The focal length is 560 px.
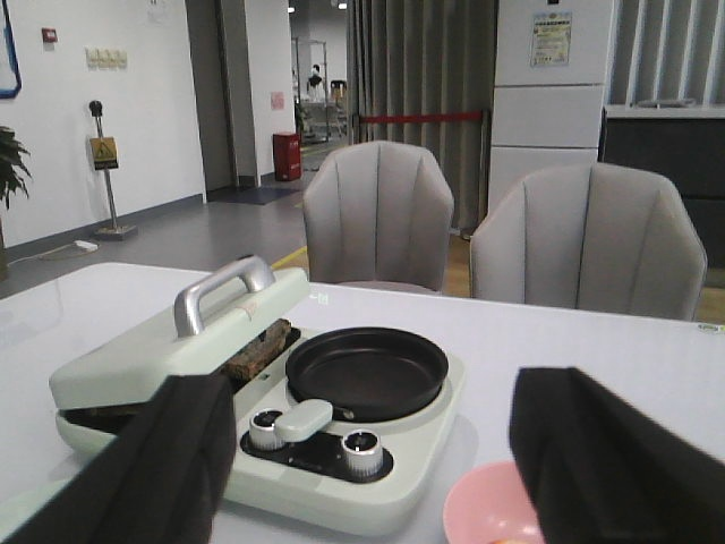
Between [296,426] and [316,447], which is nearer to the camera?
[296,426]

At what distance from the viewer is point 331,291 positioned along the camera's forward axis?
0.98 meters

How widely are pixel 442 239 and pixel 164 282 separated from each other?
37.07 inches

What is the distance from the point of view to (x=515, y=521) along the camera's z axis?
16.72 inches

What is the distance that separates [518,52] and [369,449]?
3.02 m

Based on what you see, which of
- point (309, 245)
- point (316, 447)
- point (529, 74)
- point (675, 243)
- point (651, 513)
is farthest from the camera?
point (529, 74)

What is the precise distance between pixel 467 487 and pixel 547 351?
37.7 cm

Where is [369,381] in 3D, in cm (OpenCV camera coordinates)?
(1.1, 12.5, 56.9)

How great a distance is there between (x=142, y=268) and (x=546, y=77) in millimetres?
2569

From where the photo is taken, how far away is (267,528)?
462 mm

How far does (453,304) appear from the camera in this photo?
914mm

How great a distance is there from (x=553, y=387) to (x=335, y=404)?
0.42 meters

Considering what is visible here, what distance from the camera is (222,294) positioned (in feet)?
2.04

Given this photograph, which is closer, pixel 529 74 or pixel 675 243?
pixel 675 243

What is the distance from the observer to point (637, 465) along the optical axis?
75mm

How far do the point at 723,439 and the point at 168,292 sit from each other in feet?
2.73

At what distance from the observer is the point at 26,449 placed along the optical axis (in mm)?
573

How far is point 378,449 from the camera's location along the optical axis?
430 millimetres

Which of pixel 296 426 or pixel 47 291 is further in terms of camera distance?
pixel 47 291

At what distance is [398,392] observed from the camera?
0.55 m

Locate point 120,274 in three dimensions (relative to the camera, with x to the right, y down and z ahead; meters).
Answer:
(-0.465, 0.031, 1.092)

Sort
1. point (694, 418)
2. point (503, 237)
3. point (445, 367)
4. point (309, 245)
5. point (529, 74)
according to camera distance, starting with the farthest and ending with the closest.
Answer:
point (529, 74), point (309, 245), point (503, 237), point (694, 418), point (445, 367)

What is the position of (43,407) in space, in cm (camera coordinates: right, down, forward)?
(-36.3, 17.1, 64.7)
